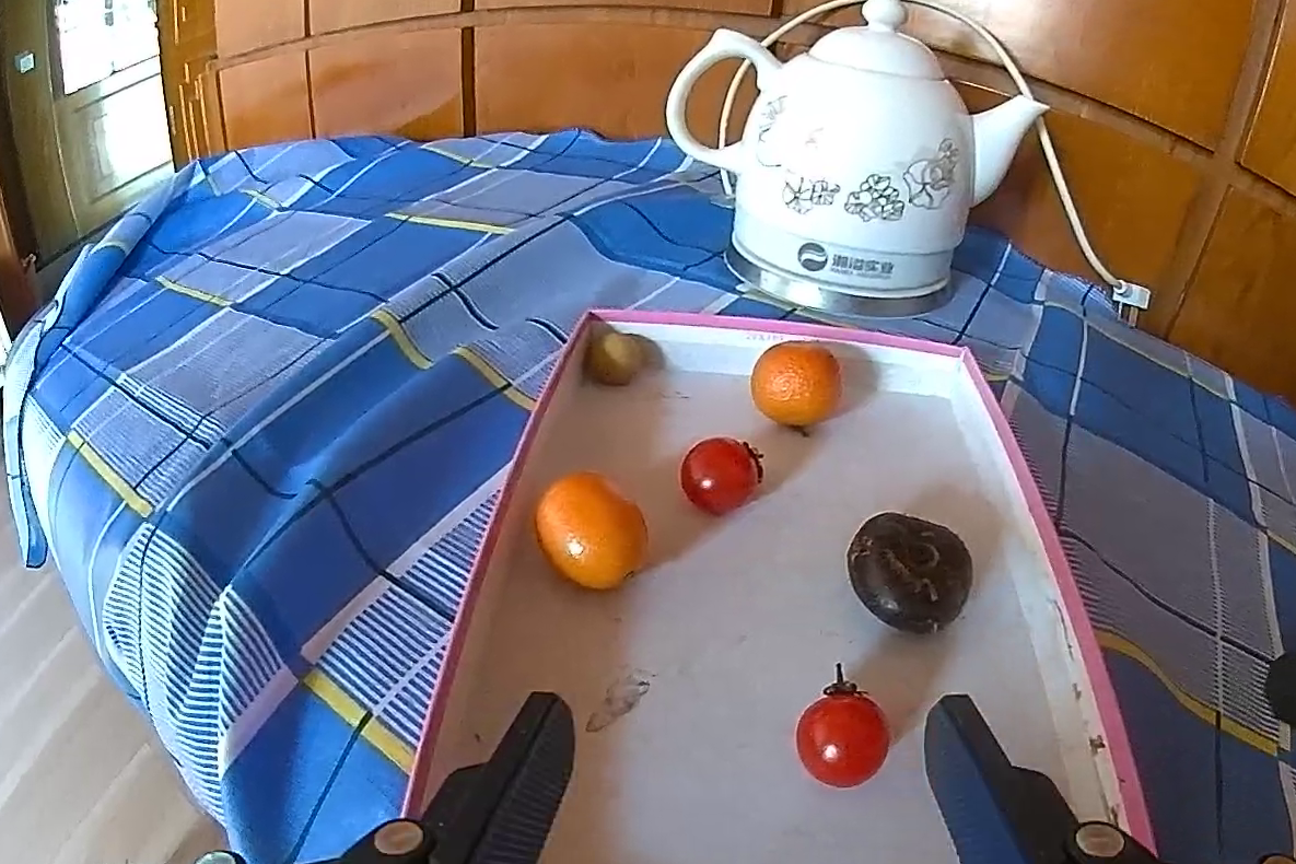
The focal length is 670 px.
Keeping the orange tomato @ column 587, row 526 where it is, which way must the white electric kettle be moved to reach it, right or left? left
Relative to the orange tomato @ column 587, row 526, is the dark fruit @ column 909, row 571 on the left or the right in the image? right
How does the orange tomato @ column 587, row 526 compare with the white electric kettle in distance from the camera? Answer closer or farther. closer
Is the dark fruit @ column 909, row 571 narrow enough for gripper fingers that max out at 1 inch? no
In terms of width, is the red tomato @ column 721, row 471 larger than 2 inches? no
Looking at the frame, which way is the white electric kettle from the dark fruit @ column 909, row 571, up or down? up
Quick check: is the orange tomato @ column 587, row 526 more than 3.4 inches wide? no
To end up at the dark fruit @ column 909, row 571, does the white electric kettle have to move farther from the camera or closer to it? closer
